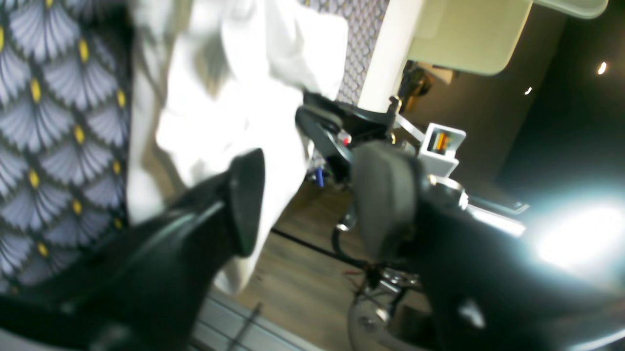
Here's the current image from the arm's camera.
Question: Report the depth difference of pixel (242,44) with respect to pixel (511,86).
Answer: -298.9 centimeters

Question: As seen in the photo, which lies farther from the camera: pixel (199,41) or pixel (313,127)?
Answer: pixel (313,127)

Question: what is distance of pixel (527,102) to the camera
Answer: 311.8 centimeters

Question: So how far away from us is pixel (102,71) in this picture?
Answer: 13.5 centimeters

